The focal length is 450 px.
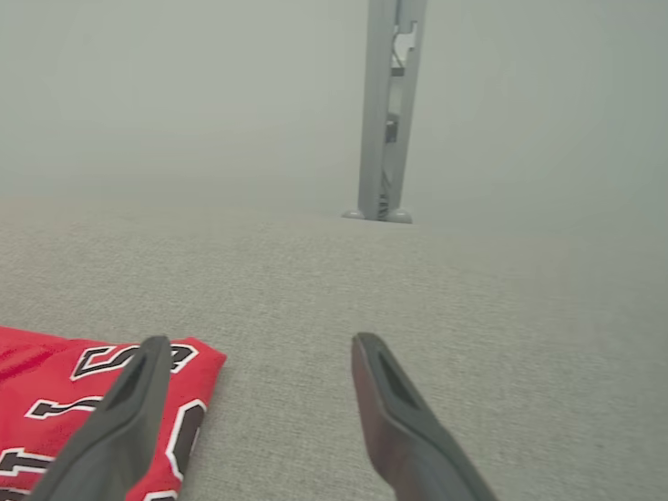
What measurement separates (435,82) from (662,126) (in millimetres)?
291

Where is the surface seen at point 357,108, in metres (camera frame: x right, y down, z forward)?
(0.029, -0.208, 0.713)

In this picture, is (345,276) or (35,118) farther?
(35,118)

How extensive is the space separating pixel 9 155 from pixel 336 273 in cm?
83.5

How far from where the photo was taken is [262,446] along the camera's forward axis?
222 mm

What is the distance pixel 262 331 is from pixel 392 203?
20.63 inches

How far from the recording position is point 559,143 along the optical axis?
696 millimetres

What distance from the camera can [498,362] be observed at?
0.287m

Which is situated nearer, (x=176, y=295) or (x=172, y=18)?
(x=176, y=295)

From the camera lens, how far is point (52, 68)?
74.0 cm

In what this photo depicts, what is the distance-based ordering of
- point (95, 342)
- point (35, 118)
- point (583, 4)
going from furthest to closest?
point (35, 118) → point (583, 4) → point (95, 342)

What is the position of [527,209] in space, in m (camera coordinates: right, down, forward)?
(0.285, -0.058, 0.747)

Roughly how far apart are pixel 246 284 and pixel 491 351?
0.179m

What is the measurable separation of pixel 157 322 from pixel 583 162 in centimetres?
63.7

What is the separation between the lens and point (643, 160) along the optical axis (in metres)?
0.686

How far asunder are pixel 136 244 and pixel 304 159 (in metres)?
0.405

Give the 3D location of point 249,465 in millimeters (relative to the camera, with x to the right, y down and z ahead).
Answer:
(-42, 108, 212)

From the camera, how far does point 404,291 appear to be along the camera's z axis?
34.8 cm

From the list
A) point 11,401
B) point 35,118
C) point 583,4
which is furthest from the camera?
point 35,118

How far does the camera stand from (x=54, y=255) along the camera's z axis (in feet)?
1.257

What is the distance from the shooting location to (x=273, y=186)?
789mm

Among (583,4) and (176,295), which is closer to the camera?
(176,295)

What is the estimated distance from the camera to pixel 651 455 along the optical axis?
0.778 ft
